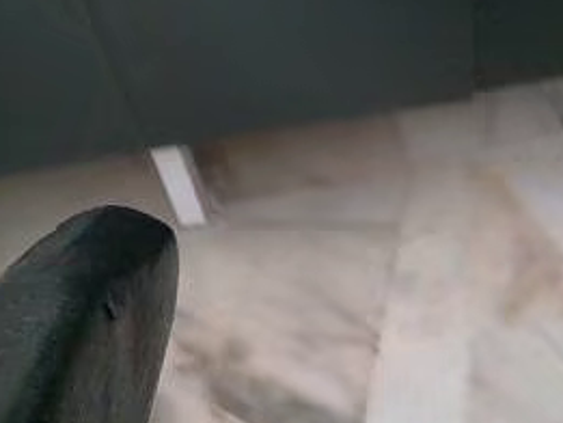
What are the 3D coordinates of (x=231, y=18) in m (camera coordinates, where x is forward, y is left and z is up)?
(0.833, 0.045, 0.183)

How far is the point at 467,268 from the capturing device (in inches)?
40.08

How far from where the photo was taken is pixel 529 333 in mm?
944

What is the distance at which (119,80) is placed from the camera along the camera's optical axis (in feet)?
2.904

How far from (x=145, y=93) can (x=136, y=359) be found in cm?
82.8

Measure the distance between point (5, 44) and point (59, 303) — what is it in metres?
0.823

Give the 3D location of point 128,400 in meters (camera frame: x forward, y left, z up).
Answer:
(0.085, 0.014, -0.018)

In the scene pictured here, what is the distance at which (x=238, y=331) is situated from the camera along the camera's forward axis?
1.027m

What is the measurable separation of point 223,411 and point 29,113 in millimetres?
373

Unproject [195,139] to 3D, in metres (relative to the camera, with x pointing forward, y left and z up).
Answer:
(0.949, 0.090, 0.078)

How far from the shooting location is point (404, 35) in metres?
0.851

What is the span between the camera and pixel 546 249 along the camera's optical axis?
1.017 meters

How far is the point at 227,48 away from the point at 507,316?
428mm

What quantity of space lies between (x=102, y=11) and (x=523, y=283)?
1.793 feet

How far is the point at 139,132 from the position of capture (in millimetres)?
938

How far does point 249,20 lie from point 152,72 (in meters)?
0.115

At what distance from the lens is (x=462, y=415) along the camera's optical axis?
2.943 feet

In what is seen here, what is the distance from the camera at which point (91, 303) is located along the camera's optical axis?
0.077 metres
